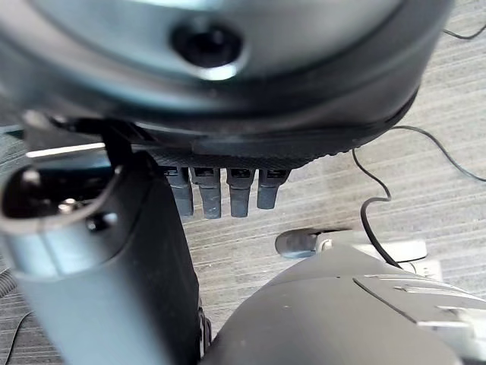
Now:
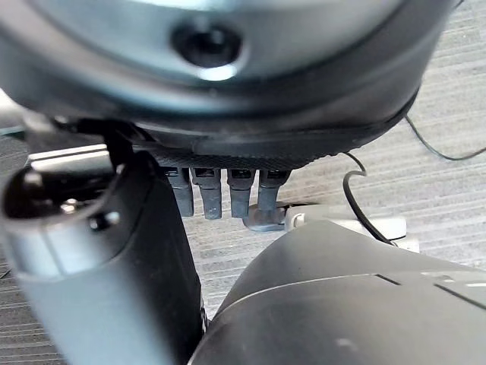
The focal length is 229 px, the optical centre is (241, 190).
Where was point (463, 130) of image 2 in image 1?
out of view
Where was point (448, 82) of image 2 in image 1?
[475, 106]
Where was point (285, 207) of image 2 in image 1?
[316, 234]
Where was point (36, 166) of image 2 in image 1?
moved
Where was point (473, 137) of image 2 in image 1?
out of view
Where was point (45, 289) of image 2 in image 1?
on the gripper
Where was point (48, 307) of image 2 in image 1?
on the gripper
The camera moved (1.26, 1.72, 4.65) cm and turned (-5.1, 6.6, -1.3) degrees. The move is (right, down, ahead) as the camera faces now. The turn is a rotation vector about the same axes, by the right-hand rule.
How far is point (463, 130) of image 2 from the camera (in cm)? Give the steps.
Match in image 1: out of view, so can't triangulate
Depth by eye ~ 55.4 cm
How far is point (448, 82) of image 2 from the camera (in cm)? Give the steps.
Match in image 1: (475, 106)
Lens distortion: small
Without the rotation = (475, 106) rotated by (5.1, -6.6, 1.3) degrees = (435, 97)
Parallax in y = 97 - 82 = 15 px
Pixels from centre = 97 - 190 = -93 px
Depth = (focal length * move down - pixels from centre * move ahead) / parallax = (229 * 1.72 - (-93) * 4.65) / 15 = (393.88 - (-432.45)) / 15 = 826.33 / 15 = 55.1 cm
